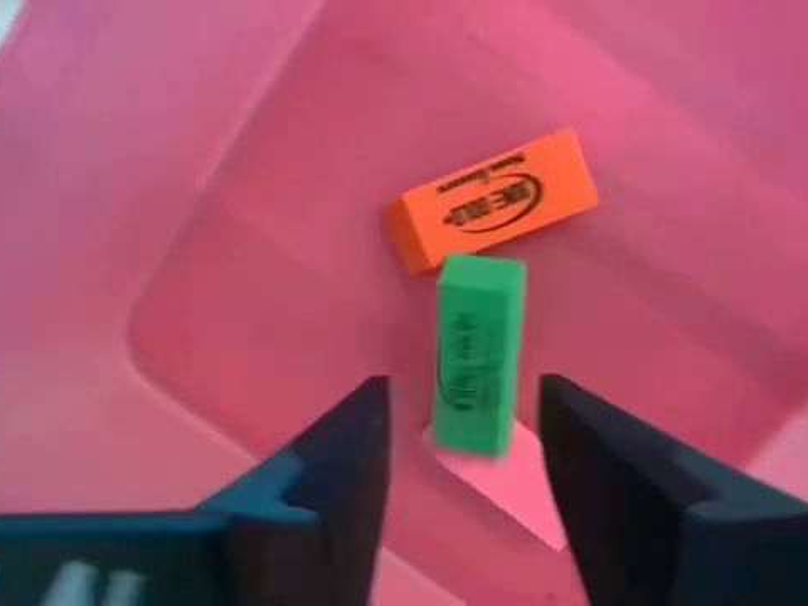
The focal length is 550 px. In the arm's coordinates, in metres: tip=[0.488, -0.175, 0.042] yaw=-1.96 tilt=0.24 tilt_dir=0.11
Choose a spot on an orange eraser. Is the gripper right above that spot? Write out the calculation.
Orange eraser: pixel (527, 187)
Where the gripper would land: (475, 371)
Gap right in the picture: about 0.012 m
Gap up in the picture: about 0.044 m
Picture right, in the arm's axes = (cos(yaw), sin(yaw)) = (cos(-1.96), sin(-1.96)) = (-0.379, -0.925)
Picture up, in the arm's axes = (-sin(yaw), cos(yaw)) = (0.925, -0.379)
Move = gap right * picture right + gap up * picture up = 0.012 * (-0.379, -0.925) + 0.044 * (0.925, -0.379) = (0.036, -0.028) m
Target = tip + move = (0.488, -0.175) + (0.036, -0.028) = (0.524, -0.203) m
Distance to move = sqrt(0.036^2 + (-0.028)^2) = 0.046 m
Lined up (within 0.02 m)? 0.046 >= 0.02, so no
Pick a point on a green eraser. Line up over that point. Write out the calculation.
Green eraser: pixel (482, 283)
Where the gripper would land: (475, 371)
Gap right in the picture: about 0.001 m
Gap up in the picture: about 0.021 m
Picture right, in the arm's axes = (cos(yaw), sin(yaw)) = (cos(-1.96), sin(-1.96)) = (-0.379, -0.925)
Picture up, in the arm's axes = (-sin(yaw), cos(yaw)) = (0.925, -0.379)
Move = gap right * picture right + gap up * picture up = 0.001 * (-0.379, -0.925) + 0.021 * (0.925, -0.379) = (0.019, -0.009) m
Target = tip + move = (0.488, -0.175) + (0.019, -0.009) = (0.507, -0.184) m
Distance to move = sqrt(0.019^2 + (-0.009)^2) = 0.021 m
Lined up before moving (within 0.02 m)? 0.021 >= 0.02, so no
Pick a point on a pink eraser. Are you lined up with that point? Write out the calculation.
Pink eraser: pixel (507, 478)
Where the gripper would land: (475, 371)
Gap right in the picture: about 0.010 m
Gap up in the picture: about -0.034 m
Picture right, in the arm's axes = (cos(yaw), sin(yaw)) = (cos(-1.96), sin(-1.96)) = (-0.379, -0.925)
Picture up, in the arm's axes = (-sin(yaw), cos(yaw)) = (0.925, -0.379)
Move = gap right * picture right + gap up * picture up = 0.010 * (-0.379, -0.925) + (-0.034) * (0.925, -0.379) = (-0.035, 0.004) m
Target = tip + move = (0.488, -0.175) + (-0.035, 0.004) = (0.453, -0.171) m
Distance to move = sqrt((-0.035)^2 + 0.004^2) = 0.035 m
Lined up (within 0.02 m)? 0.035 >= 0.02, so no
